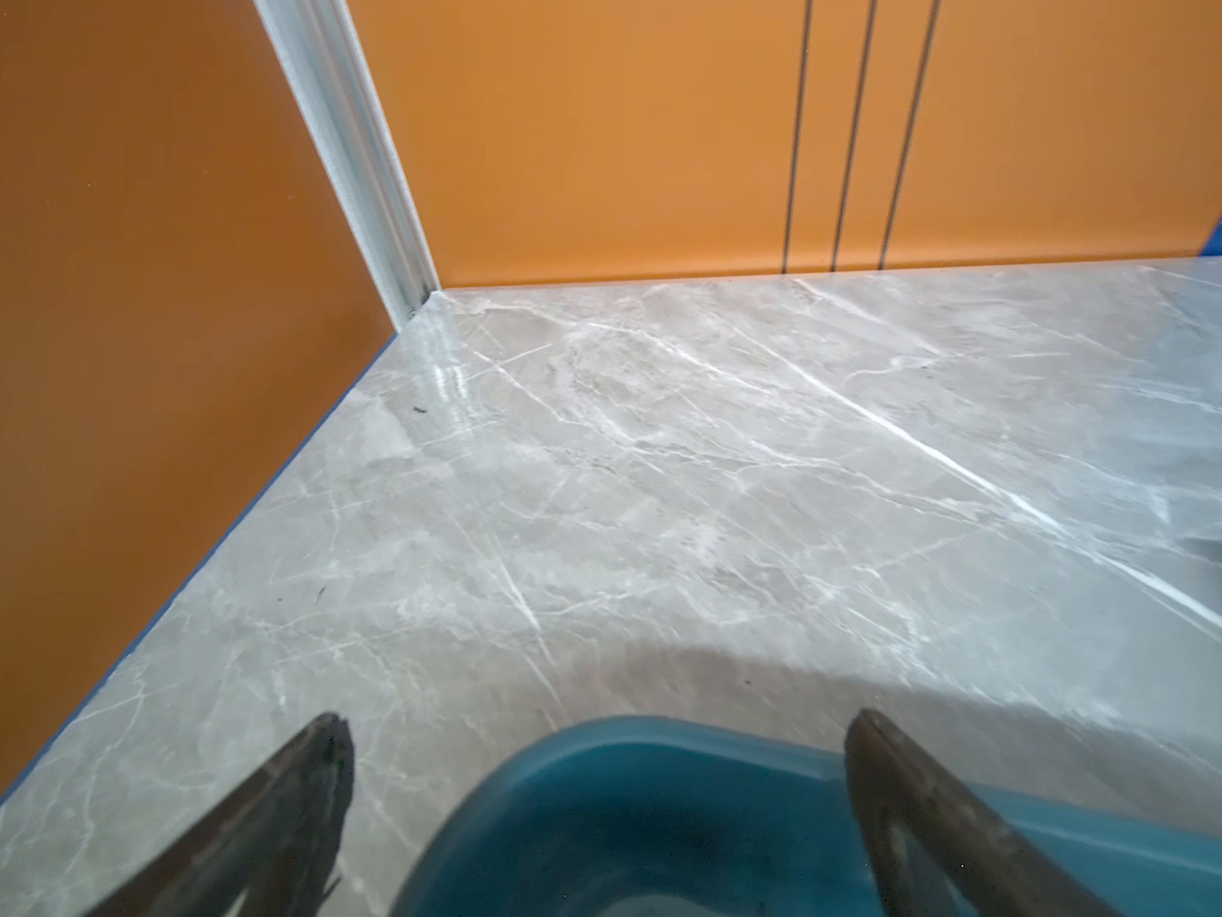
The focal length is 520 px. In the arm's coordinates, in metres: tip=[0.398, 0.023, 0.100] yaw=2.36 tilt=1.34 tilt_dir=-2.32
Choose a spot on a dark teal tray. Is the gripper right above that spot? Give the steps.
Dark teal tray: at (640, 815)
Going straight down, the gripper lands at: (624, 854)
Error right in the picture ≈ 0.006 m
Error up in the picture ≈ 0.004 m
Picture right, in the arm's axes = (cos(yaw), sin(yaw)) = (cos(2.36), sin(2.36)) = (-0.710, 0.704)
Picture up, in the arm's axes = (-sin(yaw), cos(yaw)) = (-0.704, -0.710)
Move = error right × picture right + error up × picture up = 0.006 × (-0.710, 0.704) + 0.004 × (-0.704, -0.710) = (-0.007, 0.001) m
New position = tip + move = (0.398, 0.023) + (-0.007, 0.001) = (0.391, 0.024) m
Length of the move = √((-0.007)² + 0.001²) = 0.007 m
Lined up (within 0.02 m)? 0.007 < 0.02, so yes
